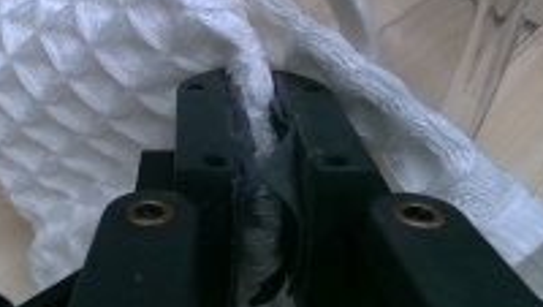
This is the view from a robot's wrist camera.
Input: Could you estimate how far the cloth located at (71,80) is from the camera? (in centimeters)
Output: 11.4 centimeters
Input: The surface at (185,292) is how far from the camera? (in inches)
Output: 2.3 inches
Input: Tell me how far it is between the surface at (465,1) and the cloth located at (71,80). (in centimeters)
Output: 19.9 centimeters
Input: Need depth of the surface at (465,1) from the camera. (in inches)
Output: 10.3 inches
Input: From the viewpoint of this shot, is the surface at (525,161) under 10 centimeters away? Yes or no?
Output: No
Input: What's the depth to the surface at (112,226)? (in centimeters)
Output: 6.7 centimeters
